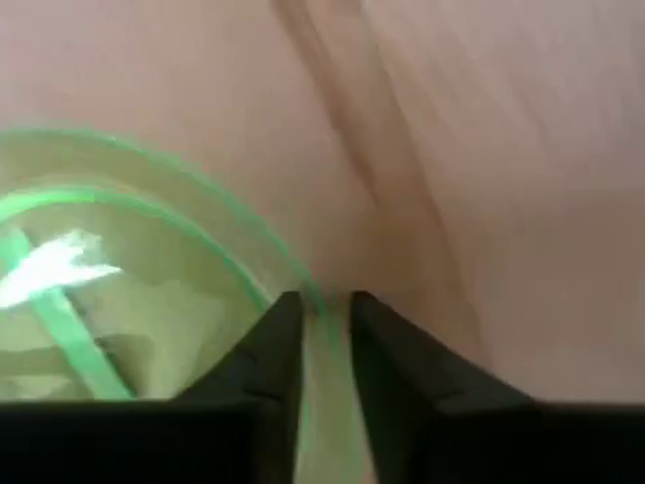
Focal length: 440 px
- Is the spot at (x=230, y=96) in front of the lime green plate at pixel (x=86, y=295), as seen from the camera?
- Yep
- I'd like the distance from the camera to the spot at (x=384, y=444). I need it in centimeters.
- 9.2 centimeters
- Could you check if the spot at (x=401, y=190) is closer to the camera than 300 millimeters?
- Yep
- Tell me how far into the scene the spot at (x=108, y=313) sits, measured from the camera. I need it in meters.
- 0.137 meters
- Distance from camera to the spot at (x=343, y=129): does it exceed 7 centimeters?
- Yep
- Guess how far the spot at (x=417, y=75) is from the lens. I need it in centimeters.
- 10.4 centimeters
